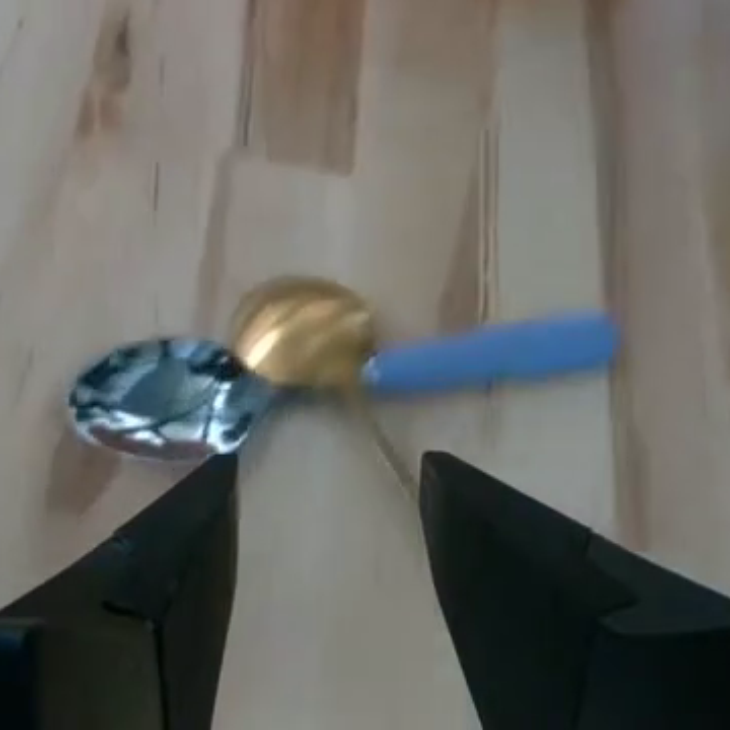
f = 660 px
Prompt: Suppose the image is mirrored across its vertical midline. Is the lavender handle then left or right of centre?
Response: left

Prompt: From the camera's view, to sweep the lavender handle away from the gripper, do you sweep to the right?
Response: yes

